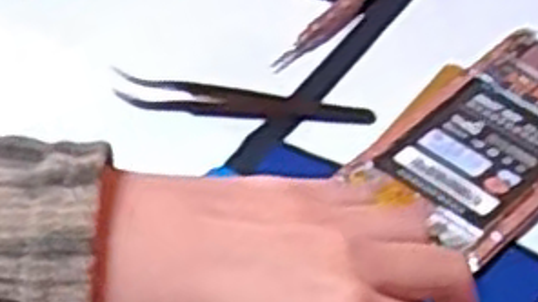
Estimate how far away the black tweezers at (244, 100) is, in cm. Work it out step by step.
Edges: (116, 89), (375, 120)
Real size across the line of sight ≈ 11.7 cm
Size in pixels = √((375 − 116)² + (120 − 89)²) = 261 px
Focal length ≈ 1100 px
Distance = focal length × real size ÷ size in pixels = 1100 × 11.7 ÷ 261 = 49.3 cm
